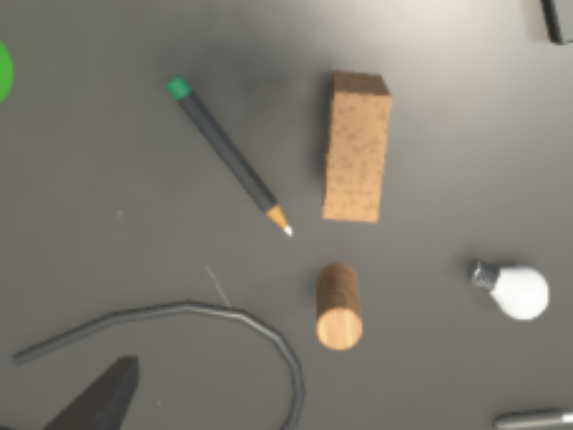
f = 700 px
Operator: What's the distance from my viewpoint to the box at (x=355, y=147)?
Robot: Around 31.3 cm.
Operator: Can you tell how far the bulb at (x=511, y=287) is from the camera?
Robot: Depth: 37.3 cm.
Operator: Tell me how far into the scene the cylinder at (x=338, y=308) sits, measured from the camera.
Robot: Looks like 35.0 cm.
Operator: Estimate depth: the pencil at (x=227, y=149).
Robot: Its depth is about 36.7 cm.
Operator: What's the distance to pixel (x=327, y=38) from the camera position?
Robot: Approximately 35.3 cm.
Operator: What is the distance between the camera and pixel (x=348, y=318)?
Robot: I'd estimate 35.0 cm.
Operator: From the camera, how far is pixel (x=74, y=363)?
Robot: Around 42.9 cm.
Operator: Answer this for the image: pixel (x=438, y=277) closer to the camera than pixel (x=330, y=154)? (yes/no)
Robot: no
